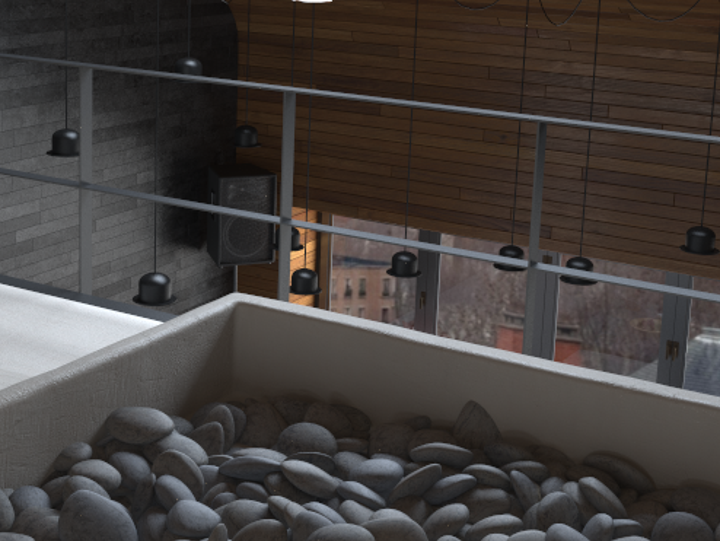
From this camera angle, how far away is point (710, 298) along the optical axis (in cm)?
394

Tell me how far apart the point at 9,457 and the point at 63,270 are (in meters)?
6.17

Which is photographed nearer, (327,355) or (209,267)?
(327,355)

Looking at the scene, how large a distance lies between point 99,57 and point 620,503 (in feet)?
21.6

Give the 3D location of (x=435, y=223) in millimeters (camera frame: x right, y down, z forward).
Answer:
(545, -344, 9478)

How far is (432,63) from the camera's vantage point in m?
9.19

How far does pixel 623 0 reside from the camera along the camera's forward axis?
786 centimetres

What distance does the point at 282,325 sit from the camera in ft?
10.3

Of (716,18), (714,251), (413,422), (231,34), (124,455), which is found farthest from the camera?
(231,34)

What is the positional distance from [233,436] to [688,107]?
242 inches

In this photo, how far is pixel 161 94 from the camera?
9162mm

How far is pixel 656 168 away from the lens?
8599mm

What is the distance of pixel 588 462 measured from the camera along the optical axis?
2790mm

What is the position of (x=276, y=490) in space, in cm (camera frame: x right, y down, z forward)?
(-17, 43, 261)

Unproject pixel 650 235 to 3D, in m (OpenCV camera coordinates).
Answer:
(1.93, -0.24, 8.73)

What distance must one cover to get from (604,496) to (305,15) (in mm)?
7328

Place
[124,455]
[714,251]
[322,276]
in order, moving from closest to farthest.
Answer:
[124,455] < [714,251] < [322,276]

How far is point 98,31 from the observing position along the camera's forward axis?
844cm

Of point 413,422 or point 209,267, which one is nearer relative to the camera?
point 413,422

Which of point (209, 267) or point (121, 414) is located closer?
point (121, 414)

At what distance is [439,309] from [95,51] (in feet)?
11.2

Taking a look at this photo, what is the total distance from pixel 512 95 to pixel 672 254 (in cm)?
152

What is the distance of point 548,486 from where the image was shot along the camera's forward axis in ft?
8.68
